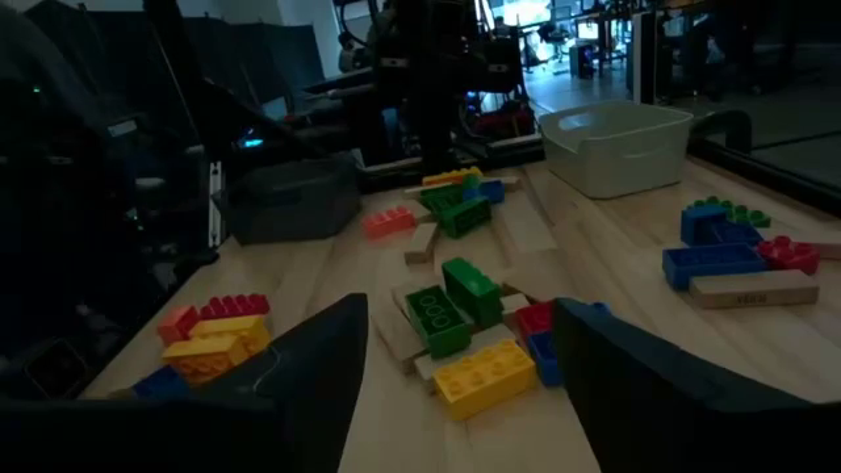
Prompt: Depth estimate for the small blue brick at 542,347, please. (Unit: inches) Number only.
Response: 11.6

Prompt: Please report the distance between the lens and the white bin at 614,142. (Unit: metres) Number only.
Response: 0.502

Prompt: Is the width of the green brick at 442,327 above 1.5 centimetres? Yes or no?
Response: yes

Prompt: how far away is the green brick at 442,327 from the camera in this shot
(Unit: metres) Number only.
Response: 0.309

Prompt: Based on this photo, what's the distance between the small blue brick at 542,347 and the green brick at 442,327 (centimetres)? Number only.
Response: 7.1

